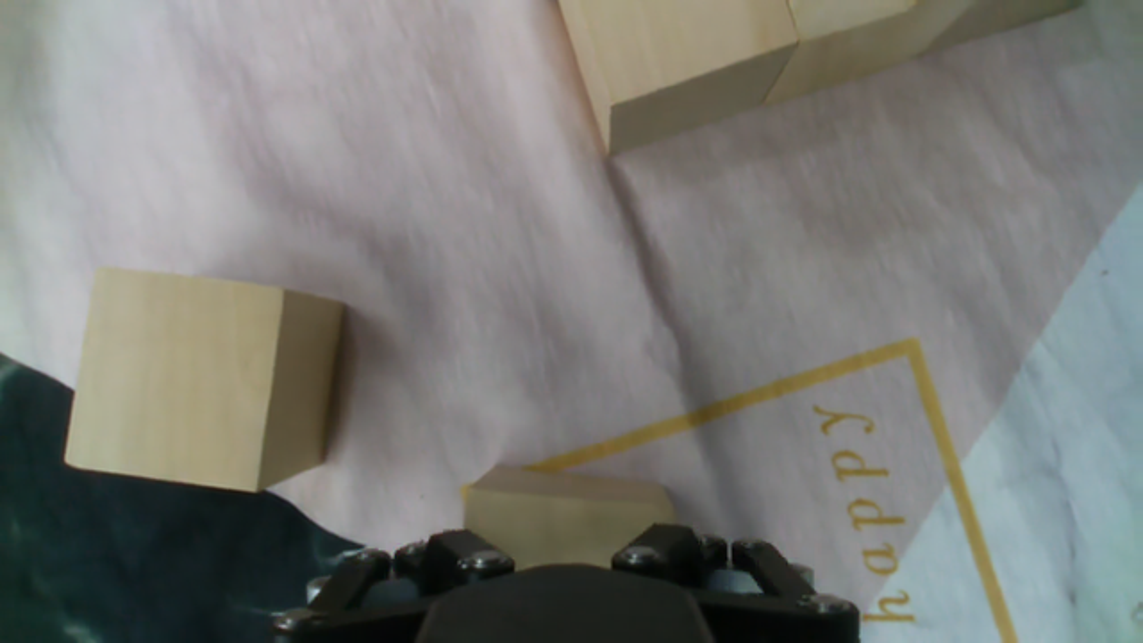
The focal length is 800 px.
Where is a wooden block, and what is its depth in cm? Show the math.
Pixel: (200, 402)
Opposite edges: (190, 483), (217, 281)
Span in pixels = √((217 - 190)² + (483 - 281)²) = 204 px
Real span ≈ 5.9 cm
Distance from the camera = focal length · real span / span in pixels = 800 · 5.9 / 204 = 23.1 cm
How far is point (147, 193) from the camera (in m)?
0.301
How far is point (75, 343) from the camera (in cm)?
29.9
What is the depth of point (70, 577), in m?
0.293
